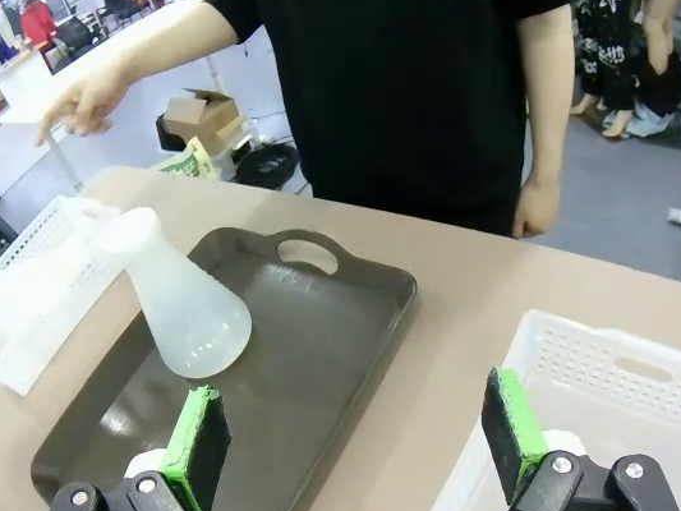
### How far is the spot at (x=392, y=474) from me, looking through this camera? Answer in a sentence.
Relative to the camera, the spot at (x=392, y=474) sits at a depth of 34.9 cm.

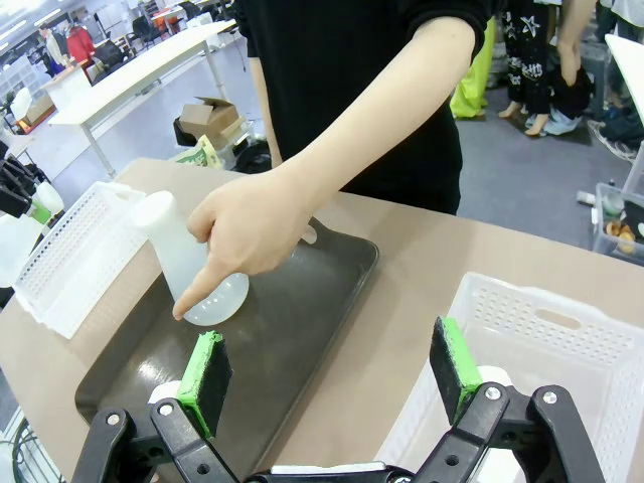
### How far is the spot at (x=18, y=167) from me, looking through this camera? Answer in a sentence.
Relative to the camera, the spot at (x=18, y=167) sits at a depth of 39.6 cm.

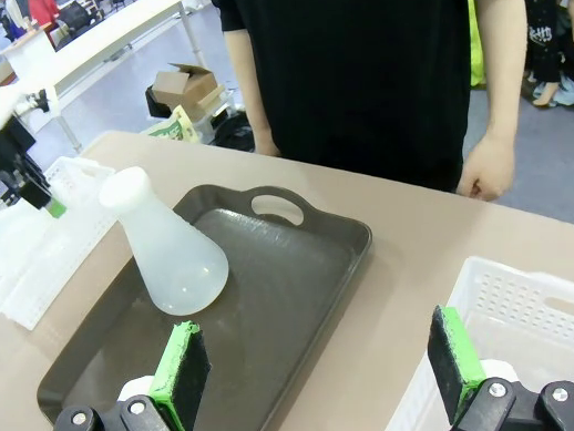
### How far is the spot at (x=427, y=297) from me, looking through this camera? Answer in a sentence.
Relative to the camera, the spot at (x=427, y=297) sits at a depth of 40.1 cm.

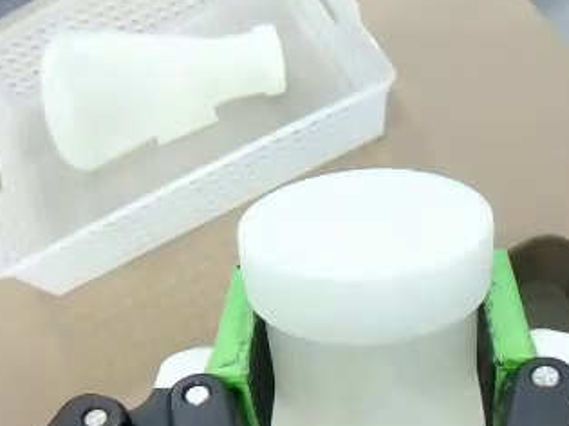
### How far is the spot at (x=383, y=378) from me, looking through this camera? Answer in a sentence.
Relative to the camera, the spot at (x=383, y=378) sits at a depth of 12.3 cm.

